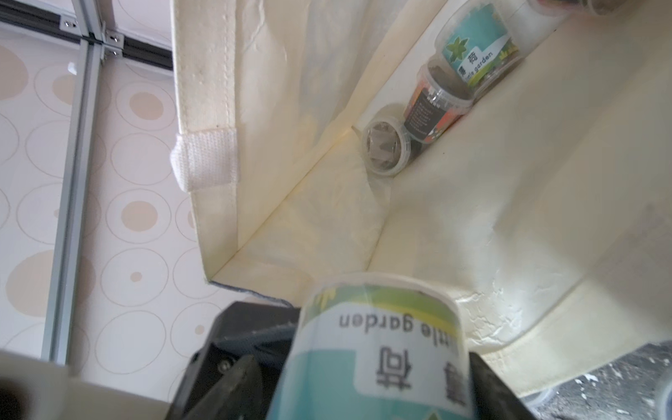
The picture puts the teal-labelled seed jar at column 377, row 393 at a depth of 0.062 metres.
The spot at pixel column 108, row 322 and the spot at pixel column 446, row 377 differ in depth, and the closer of them is the spot at pixel column 446, row 377.
In camera coordinates, the spot at pixel column 43, row 26 has a depth of 0.555 metres.
The distance from the camera to the spot at pixel column 434, row 69 is 0.295 metres.
